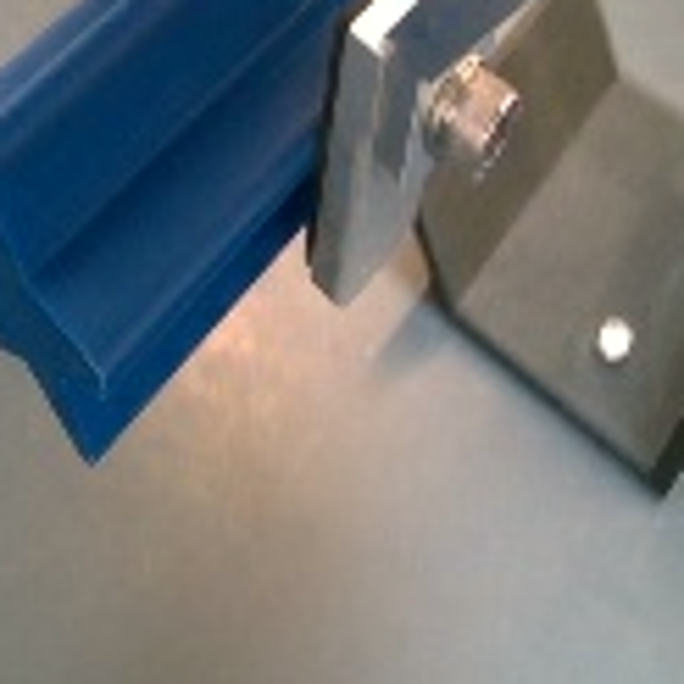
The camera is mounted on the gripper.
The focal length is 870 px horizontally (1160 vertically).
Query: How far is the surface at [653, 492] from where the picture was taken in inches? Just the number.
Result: 11.3
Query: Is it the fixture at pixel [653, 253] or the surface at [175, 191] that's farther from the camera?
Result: fixture at pixel [653, 253]
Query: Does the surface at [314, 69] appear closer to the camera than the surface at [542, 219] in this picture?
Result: yes
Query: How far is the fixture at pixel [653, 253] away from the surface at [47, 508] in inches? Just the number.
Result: 8.5
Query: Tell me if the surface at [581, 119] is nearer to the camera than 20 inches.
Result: yes
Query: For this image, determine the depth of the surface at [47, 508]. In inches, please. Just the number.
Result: 10.2
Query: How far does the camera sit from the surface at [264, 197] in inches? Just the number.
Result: 4.8
